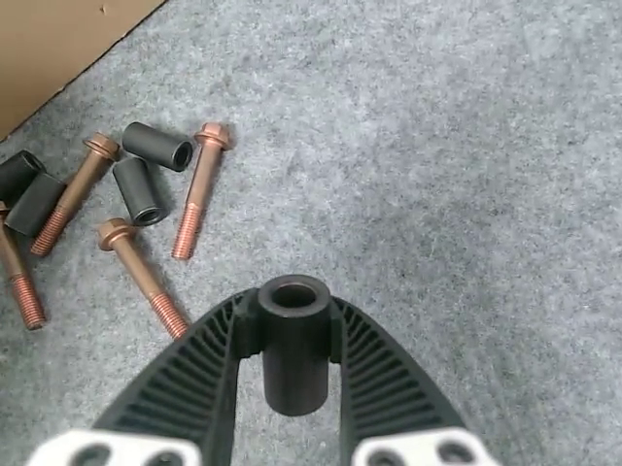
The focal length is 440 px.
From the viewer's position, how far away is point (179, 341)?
10.3cm

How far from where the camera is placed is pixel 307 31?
0.267 metres

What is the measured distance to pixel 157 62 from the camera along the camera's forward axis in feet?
0.896

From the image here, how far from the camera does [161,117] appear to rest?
26.2cm

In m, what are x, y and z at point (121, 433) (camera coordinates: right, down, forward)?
(-0.035, 0.035, 0.077)

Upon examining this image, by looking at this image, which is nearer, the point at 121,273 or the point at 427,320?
the point at 427,320

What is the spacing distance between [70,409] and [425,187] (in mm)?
213

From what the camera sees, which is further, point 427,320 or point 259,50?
point 259,50

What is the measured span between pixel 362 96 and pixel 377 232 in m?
0.081

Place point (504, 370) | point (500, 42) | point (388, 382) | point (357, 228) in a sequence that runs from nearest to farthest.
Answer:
point (388, 382), point (504, 370), point (357, 228), point (500, 42)

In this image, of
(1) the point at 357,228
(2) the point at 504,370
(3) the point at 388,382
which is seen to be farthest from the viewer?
(1) the point at 357,228

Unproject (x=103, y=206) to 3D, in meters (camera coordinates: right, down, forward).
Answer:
(-0.123, -0.015, 0.250)

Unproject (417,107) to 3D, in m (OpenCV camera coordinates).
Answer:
(0.054, -0.071, 0.245)

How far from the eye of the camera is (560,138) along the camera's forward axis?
232 mm

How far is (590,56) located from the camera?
0.243 m

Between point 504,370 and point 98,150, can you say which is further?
point 98,150

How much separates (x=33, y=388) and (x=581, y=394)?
0.877 ft

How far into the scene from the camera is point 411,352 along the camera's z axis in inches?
8.31

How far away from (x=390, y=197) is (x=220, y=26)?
6.09 inches

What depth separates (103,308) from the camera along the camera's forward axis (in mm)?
233

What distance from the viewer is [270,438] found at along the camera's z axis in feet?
0.678

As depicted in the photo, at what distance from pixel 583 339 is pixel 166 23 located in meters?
0.297

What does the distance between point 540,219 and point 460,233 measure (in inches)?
1.59
